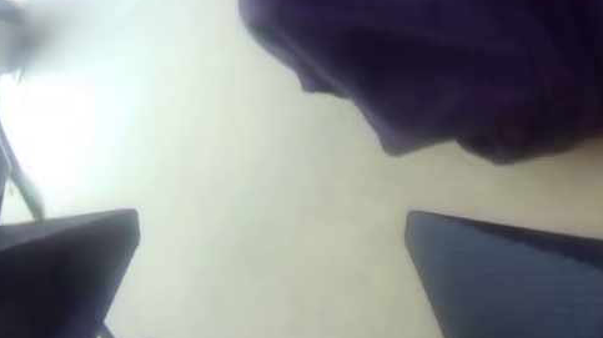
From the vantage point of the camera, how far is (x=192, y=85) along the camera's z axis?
8.88 inches

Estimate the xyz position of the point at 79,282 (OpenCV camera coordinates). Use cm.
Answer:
(-4.4, 2.4, 7.7)

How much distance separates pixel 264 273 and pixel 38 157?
9.64 inches

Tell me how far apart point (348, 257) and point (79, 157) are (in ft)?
0.704

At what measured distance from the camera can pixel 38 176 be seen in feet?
1.069

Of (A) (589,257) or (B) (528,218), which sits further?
(B) (528,218)

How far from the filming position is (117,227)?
96mm

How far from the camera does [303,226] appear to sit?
0.198 meters

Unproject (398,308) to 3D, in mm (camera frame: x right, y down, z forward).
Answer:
(43, 62, 178)

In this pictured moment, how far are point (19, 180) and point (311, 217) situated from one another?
0.308 m

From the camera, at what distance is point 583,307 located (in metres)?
0.049

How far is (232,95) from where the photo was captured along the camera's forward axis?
21.3cm

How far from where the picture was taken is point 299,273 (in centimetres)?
20.1

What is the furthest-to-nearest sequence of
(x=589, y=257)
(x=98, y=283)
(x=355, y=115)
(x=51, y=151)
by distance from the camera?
(x=51, y=151), (x=355, y=115), (x=98, y=283), (x=589, y=257)

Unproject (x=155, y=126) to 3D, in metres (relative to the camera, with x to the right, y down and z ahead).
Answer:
(-0.086, -0.024, 0.243)

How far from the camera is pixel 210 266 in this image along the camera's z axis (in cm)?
22.8

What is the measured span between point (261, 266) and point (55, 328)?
0.482 ft

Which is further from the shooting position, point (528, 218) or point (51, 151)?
point (51, 151)

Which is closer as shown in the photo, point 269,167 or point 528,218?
point 528,218

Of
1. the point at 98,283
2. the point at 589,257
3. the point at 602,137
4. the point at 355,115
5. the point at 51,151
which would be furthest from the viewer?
the point at 51,151

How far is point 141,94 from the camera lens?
0.811 ft

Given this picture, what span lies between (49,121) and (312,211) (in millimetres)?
248

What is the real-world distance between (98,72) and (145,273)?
14.2 centimetres
